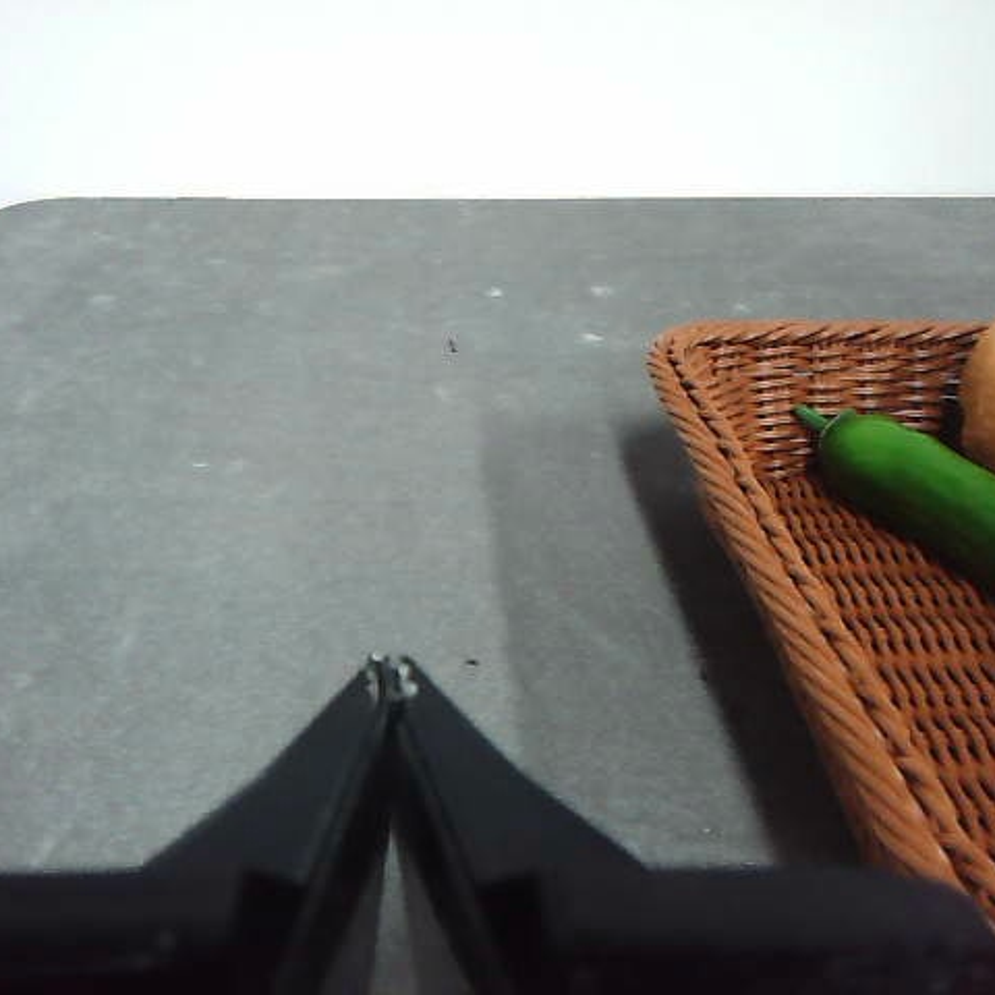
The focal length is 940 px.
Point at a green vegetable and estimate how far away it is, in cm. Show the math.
Position in the image: (894, 471)
Edges: (904, 533), (956, 453)
Size in pixels = √((956 − 904)² + (533 − 453)²) = 95 px
Actual size ≈ 3.2 cm
Depth = focal length × actual size / size in pixels = 940 × 3.2 / 95 = 31.7 cm
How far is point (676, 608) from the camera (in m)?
0.322
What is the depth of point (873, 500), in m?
0.339
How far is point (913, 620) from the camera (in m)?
0.299
